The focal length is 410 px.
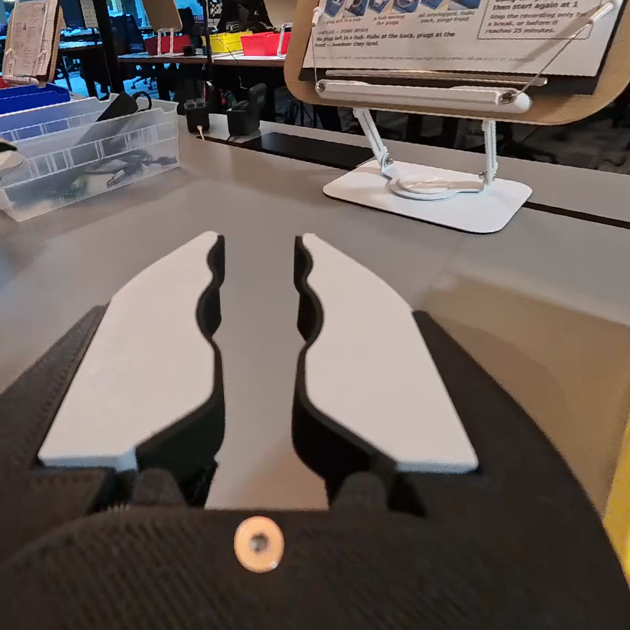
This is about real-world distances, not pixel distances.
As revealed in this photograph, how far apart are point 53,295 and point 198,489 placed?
0.838 ft

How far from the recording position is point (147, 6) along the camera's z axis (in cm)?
232.8

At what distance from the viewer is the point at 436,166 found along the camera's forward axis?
24.51 inches

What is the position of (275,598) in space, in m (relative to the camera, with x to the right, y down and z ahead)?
(-0.005, 0.031, 0.051)

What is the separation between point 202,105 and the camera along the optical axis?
2.656 ft

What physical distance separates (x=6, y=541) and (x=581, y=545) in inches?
3.00

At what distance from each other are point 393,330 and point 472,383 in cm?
1.8

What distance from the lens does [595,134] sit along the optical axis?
10.070 feet

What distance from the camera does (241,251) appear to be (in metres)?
0.428

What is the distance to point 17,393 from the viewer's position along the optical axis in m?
0.070

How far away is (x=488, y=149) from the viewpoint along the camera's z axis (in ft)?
1.488

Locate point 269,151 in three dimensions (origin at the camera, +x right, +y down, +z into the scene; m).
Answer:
(-0.084, -0.298, 0.706)

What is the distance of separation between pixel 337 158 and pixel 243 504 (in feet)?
1.866

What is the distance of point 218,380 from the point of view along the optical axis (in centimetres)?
7.8

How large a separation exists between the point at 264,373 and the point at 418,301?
0.150 metres

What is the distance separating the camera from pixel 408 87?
391 mm

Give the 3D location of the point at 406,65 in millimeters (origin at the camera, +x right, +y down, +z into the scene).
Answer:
(90, -251, 396)
